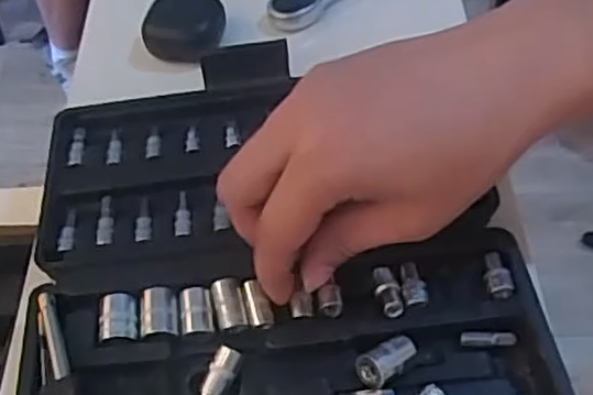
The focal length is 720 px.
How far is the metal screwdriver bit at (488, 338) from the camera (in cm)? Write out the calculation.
Edge pixels: (459, 340), (516, 340)
Actual size: about 2.5 cm
Size in pixels = 516 - 459 = 57 px
Distance = focal length * actual size / size in pixels = 720 * 2.5 / 57 = 31.6 cm
